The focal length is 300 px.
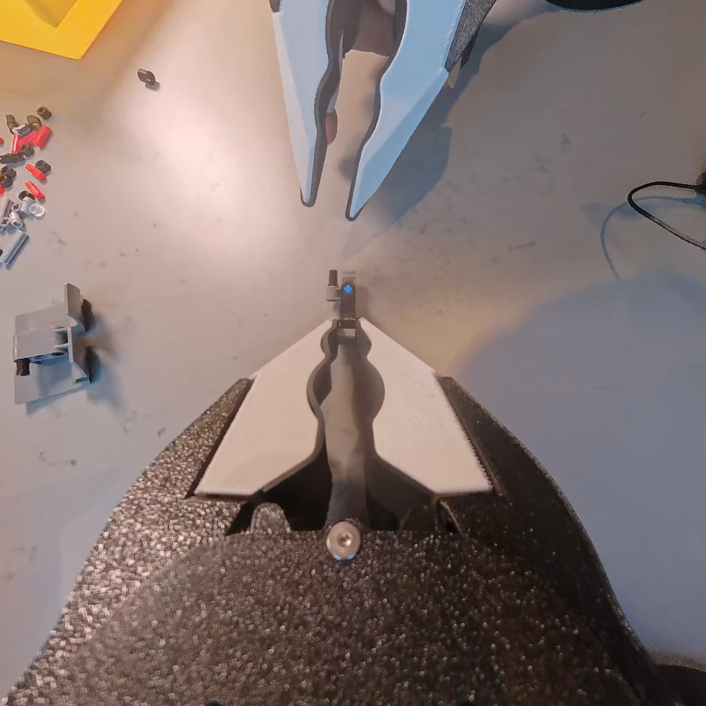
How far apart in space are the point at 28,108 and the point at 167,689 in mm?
369

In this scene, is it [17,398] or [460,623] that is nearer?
[460,623]

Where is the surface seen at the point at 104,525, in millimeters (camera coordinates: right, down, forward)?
(-125, 87, 149)

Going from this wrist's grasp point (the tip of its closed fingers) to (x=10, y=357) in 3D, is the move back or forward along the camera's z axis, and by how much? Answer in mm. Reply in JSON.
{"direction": "forward", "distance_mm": 25}

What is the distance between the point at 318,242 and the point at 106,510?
181 millimetres

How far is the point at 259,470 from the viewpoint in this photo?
68 millimetres

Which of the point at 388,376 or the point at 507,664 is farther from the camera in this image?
the point at 388,376

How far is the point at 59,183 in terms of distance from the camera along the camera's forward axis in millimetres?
204

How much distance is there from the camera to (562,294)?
150 mm

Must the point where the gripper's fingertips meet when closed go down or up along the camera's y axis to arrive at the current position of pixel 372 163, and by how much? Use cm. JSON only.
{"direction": "up", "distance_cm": 6.9}

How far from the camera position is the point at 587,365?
14.1 cm

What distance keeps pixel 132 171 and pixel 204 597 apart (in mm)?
256

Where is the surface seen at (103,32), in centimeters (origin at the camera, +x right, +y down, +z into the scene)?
(-19.6, -25.2, 23.3)

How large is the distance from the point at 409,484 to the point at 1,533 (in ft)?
0.735

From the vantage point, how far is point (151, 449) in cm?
15.6

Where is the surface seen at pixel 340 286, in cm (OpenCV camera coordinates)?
(-0.7, -3.7, 16.4)

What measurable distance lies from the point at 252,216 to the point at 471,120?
0.476 ft

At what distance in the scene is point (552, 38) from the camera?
0.184m

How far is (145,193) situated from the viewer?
0.637 ft

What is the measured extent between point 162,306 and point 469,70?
23.9cm

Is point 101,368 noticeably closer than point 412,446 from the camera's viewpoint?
No

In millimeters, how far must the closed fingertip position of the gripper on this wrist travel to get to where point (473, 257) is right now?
75

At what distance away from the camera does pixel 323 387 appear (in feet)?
0.343

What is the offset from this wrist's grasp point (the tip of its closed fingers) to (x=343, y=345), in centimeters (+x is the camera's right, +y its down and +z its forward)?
(-0.5, 1.0, 0.5)

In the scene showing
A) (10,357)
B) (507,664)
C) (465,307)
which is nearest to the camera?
(507,664)

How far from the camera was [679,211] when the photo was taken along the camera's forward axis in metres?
0.152

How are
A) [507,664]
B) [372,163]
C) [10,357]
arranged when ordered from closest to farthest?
[507,664]
[372,163]
[10,357]
